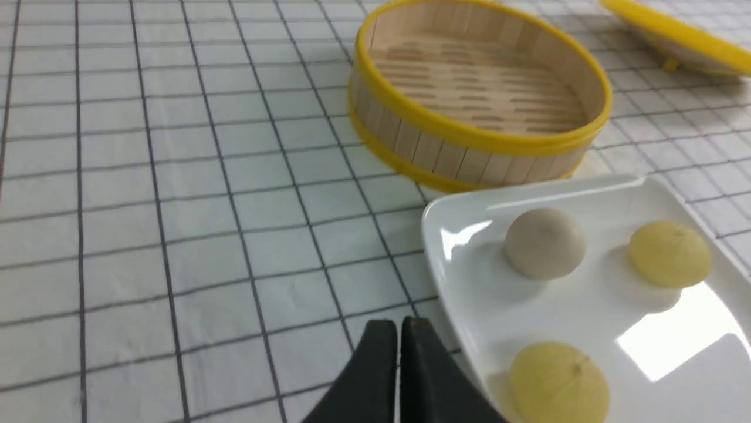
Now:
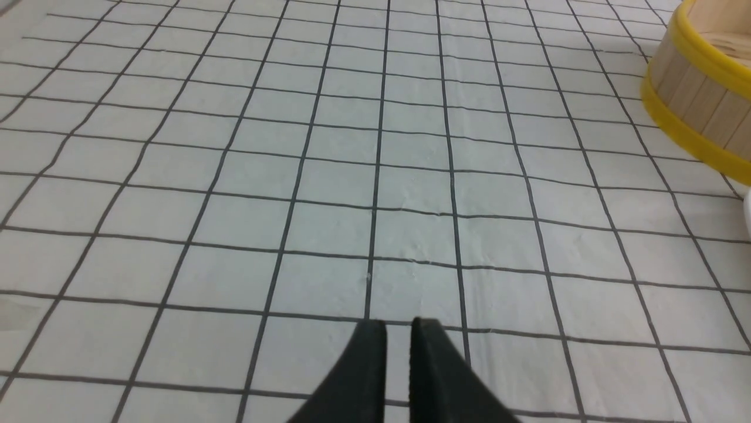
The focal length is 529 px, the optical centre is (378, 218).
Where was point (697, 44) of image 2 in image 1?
[372, 74]
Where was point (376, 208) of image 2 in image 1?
[84, 310]
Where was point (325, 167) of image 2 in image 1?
[19, 276]
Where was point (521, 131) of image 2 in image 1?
[236, 177]
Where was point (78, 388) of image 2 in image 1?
out of view
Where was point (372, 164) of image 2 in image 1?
[74, 258]
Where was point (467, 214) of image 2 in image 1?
[184, 290]
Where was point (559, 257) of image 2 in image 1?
[274, 313]
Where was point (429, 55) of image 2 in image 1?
[130, 99]
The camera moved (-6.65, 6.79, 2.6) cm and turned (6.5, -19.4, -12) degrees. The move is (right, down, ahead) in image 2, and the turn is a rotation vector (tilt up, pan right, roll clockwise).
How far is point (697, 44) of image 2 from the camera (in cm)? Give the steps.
Match in image 1: (372, 74)
Lens distortion: small
With the camera's turn undone = (372, 74) rotated by (-6.5, 19.4, 12) degrees = (580, 151)
Shift in x = 580 - 697 = -117 px
Pixels from centre = 580 - 378 = 202 px
Depth = (focal length * move right - pixels from centre * move ahead) / shift = (529 * (-6.65) - 202 * 2.6) / (-117) = (-3517.85 - 525.2) / (-117) = -4043.05 / (-117) = 34.6 cm
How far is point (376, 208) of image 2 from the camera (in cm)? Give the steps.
Match in image 1: (84, 310)
Lens distortion: small
With the camera's turn undone = (84, 310) rotated by (-6.5, 19.4, 12) degrees = (267, 319)
Shift in y = 319 - 208 = 111 px
Pixels from centre = 319 - 218 = 101 px
Depth = (focal length * move down - pixels from centre * move ahead) / shift = (529 * 6.79 - 101 * 2.6) / 111 = (3591.91 - 262.6) / 111 = 3329.31 / 111 = 30.0 cm
